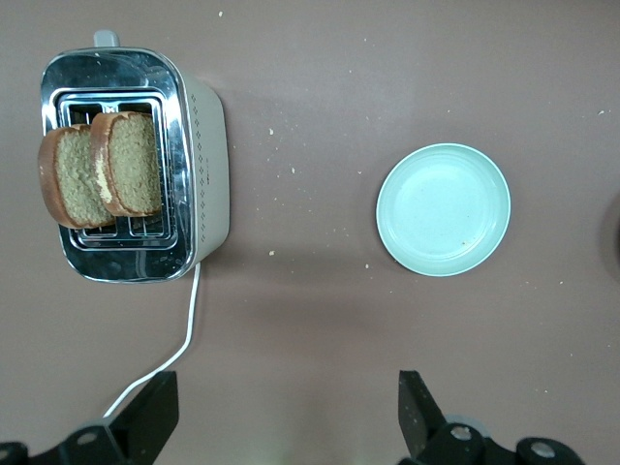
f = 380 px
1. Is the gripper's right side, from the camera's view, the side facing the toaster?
No.
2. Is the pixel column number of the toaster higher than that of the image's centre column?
No.
